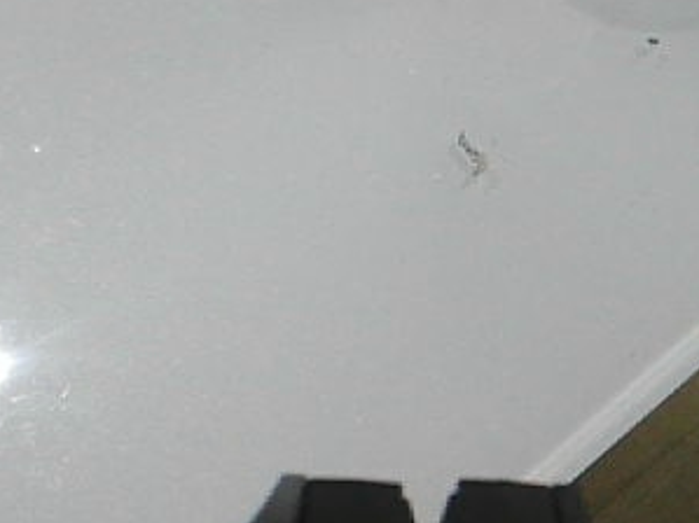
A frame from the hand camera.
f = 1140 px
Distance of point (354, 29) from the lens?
40.8 centimeters
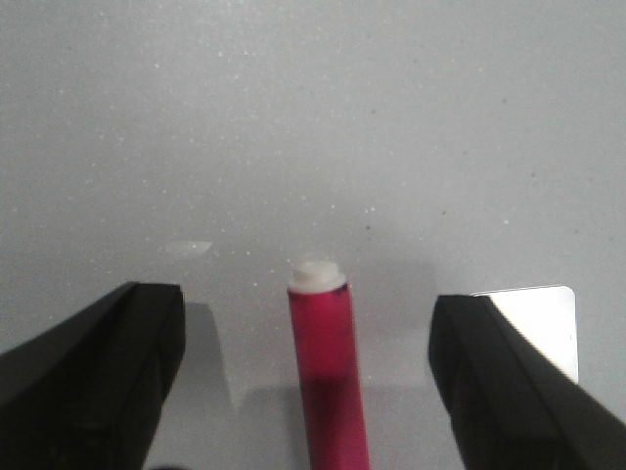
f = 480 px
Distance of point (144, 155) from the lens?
12.6 centimeters
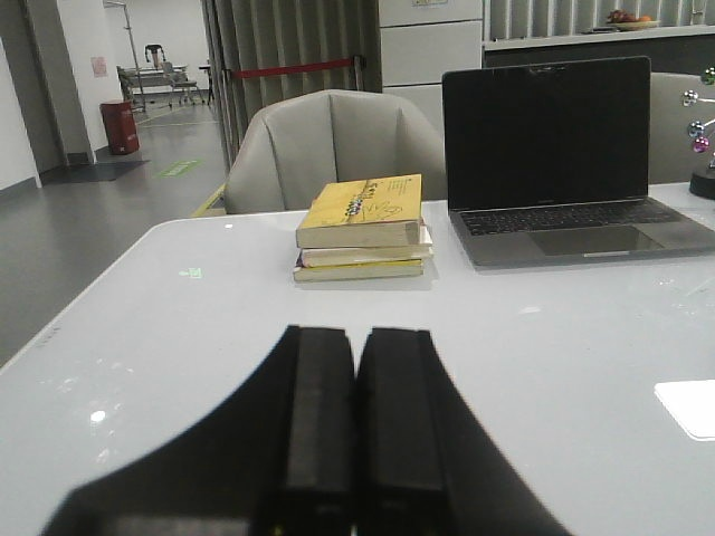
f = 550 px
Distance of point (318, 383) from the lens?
9.7 centimeters
